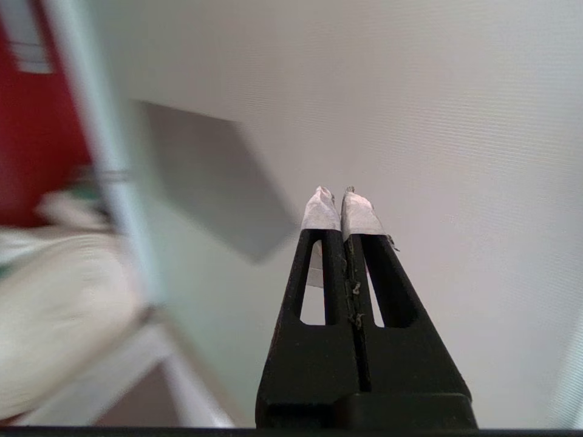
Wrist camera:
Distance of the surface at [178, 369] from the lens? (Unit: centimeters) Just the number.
73.0
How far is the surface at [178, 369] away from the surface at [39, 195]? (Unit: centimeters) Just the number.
38.3
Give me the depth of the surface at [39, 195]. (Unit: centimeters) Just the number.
60.7
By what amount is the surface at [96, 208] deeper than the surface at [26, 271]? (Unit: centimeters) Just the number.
10.1
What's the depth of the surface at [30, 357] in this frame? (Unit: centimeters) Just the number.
51.8
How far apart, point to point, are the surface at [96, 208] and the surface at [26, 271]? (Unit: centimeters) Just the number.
13.7
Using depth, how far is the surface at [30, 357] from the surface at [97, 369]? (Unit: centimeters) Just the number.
9.4
